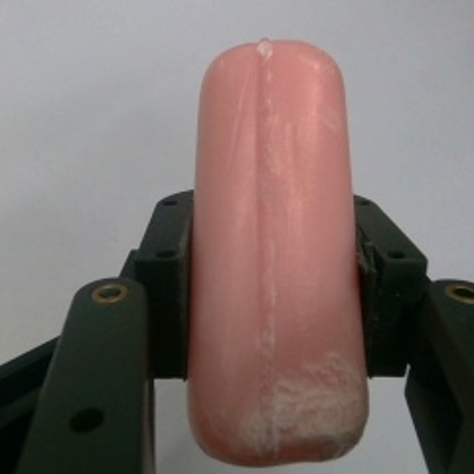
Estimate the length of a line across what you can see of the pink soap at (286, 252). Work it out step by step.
True span ≈ 3.3 cm
Edge pixels: (192, 252), (354, 252)
Apparent span = 354 - 192 = 162 px
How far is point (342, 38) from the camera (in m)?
0.270
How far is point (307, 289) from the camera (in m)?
0.079
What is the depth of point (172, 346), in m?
0.084
